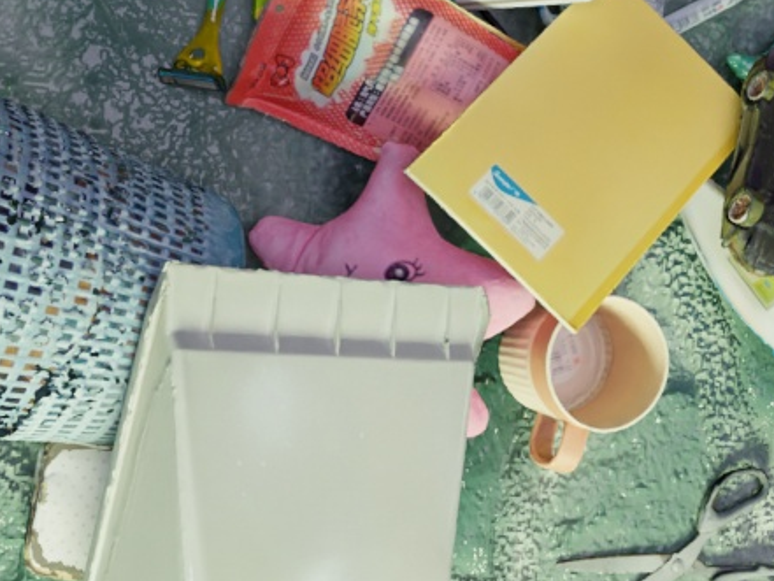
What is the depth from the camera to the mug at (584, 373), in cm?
104.1
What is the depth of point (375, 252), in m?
0.979
